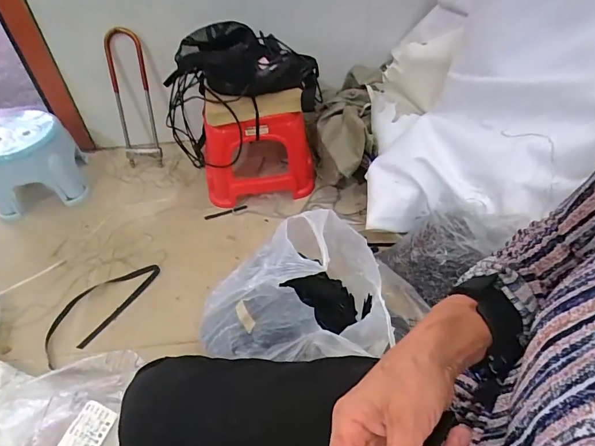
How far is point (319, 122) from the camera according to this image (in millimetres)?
1143

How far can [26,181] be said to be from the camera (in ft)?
3.48

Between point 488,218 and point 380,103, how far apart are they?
0.48 metres

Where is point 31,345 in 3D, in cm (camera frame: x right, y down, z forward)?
(-59.9, 27.5, 85.1)

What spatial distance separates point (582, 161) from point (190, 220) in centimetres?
91.9

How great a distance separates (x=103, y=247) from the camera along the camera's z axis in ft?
3.37

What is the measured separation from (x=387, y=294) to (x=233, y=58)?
2.100 ft

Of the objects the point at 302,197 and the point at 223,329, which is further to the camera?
the point at 302,197

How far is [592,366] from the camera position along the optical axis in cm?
18.8

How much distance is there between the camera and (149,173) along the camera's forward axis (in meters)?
1.24

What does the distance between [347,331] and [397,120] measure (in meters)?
0.71

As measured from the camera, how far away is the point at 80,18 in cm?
101.4

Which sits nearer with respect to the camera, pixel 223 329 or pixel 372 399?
pixel 372 399

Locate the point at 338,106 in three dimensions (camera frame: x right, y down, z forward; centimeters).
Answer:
(12.3, -34.9, 117.2)

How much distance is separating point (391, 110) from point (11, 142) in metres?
1.06

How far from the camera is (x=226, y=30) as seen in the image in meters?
0.94

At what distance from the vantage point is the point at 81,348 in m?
0.85

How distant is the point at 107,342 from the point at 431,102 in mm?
1047

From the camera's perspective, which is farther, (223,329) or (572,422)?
(223,329)

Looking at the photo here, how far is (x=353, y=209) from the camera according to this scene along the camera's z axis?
1.11m

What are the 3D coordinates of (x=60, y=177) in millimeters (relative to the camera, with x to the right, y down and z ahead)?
(-685, -130, 1097)

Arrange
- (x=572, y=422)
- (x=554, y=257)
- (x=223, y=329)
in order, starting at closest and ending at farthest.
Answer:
1. (x=572, y=422)
2. (x=554, y=257)
3. (x=223, y=329)

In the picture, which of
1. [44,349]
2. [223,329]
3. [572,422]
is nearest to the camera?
[572,422]
